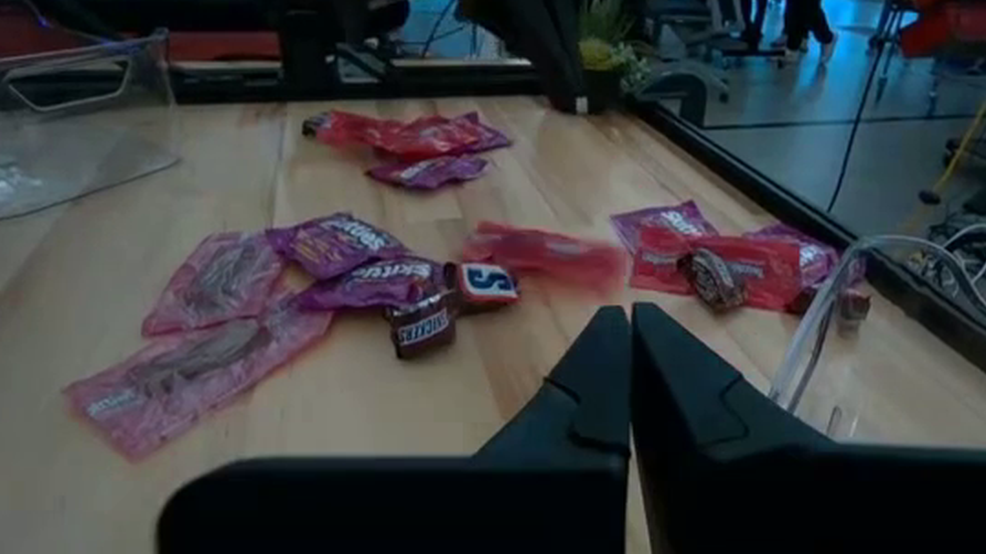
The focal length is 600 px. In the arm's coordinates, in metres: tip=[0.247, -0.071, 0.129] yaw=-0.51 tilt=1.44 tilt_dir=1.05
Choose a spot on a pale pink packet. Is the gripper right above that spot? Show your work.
Pale pink packet: pixel (683, 218)
Spot straight below the gripper: below the picture
Offset right in the picture: about 0.096 m
Offset up in the picture: about 0.326 m
Picture right, in the arm's axes = (cos(yaw), sin(yaw)) = (cos(-0.51), sin(-0.51)) = (0.873, -0.488)
Picture up, in the arm's axes = (-sin(yaw), cos(yaw)) = (0.488, 0.873)
Move = offset right * picture right + offset up * picture up = 0.096 * (0.873, -0.488) + 0.326 * (0.488, 0.873) = (0.243, 0.238) m
Goal = tip + move = (0.247, -0.071) + (0.243, 0.238) = (0.490, 0.167) m
Length of the move = sqrt(0.243^2 + 0.238^2) = 0.340 m
Lined up (within 0.02 m)? 0.340 >= 0.02, so no
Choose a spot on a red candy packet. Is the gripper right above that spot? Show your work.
Red candy packet: pixel (580, 262)
Spot straight below the gripper: below the picture
Offset right in the picture: about 0.014 m
Offset up in the picture: about 0.258 m
Picture right, in the arm's axes = (cos(yaw), sin(yaw)) = (cos(-0.51), sin(-0.51)) = (0.873, -0.488)
Picture up, in the arm's axes = (-sin(yaw), cos(yaw)) = (0.488, 0.873)
Move = offset right * picture right + offset up * picture up = 0.014 * (0.873, -0.488) + 0.258 * (0.488, 0.873) = (0.138, 0.218) m
Goal = tip + move = (0.247, -0.071) + (0.138, 0.218) = (0.385, 0.147) m
Length of the move = sqrt(0.138^2 + 0.218^2) = 0.258 m
Lined up (within 0.02 m)? 0.258 >= 0.02, so no
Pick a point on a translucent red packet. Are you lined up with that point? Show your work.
Translucent red packet: pixel (224, 280)
Spot straight below the gripper: below the picture
Offset right in the picture: about -0.202 m
Offset up in the picture: about 0.211 m
Picture right, in the arm's axes = (cos(yaw), sin(yaw)) = (cos(-0.51), sin(-0.51)) = (0.873, -0.488)
Picture up, in the arm's axes = (-sin(yaw), cos(yaw)) = (0.488, 0.873)
Move = offset right * picture right + offset up * picture up = -0.202 * (0.873, -0.488) + 0.211 * (0.488, 0.873) = (-0.073, 0.283) m
Goal = tip + move = (0.247, -0.071) + (-0.073, 0.283) = (0.174, 0.212) m
Length of the move = sqrt((-0.073)^2 + 0.283^2) = 0.292 m
Lined up (within 0.02 m)? 0.292 >= 0.02, so no
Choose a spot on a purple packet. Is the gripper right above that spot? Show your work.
Purple packet: pixel (430, 172)
Spot straight below the gripper: below the picture
Offset right in the picture: about -0.108 m
Offset up in the picture: about 0.374 m
Picture right, in the arm's axes = (cos(yaw), sin(yaw)) = (cos(-0.51), sin(-0.51)) = (0.873, -0.488)
Picture up, in the arm's axes = (-sin(yaw), cos(yaw)) = (0.488, 0.873)
Move = offset right * picture right + offset up * picture up = -0.108 * (0.873, -0.488) + 0.374 * (0.488, 0.873) = (0.088, 0.379) m
Goal = tip + move = (0.247, -0.071) + (0.088, 0.379) = (0.335, 0.308) m
Length of the move = sqrt(0.088^2 + 0.379^2) = 0.389 m
Lined up (within 0.02 m)? 0.389 >= 0.02, so no
